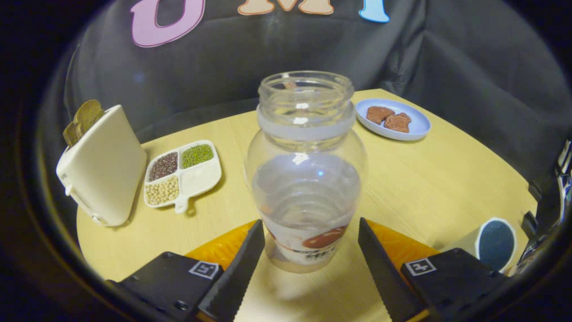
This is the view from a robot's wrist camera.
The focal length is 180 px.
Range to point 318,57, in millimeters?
539 mm
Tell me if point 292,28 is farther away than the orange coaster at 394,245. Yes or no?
Yes
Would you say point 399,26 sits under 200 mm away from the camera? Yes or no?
No
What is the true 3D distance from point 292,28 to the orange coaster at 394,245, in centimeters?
64.1 cm
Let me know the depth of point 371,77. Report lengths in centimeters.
66.1 cm
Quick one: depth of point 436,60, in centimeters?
55.2 cm
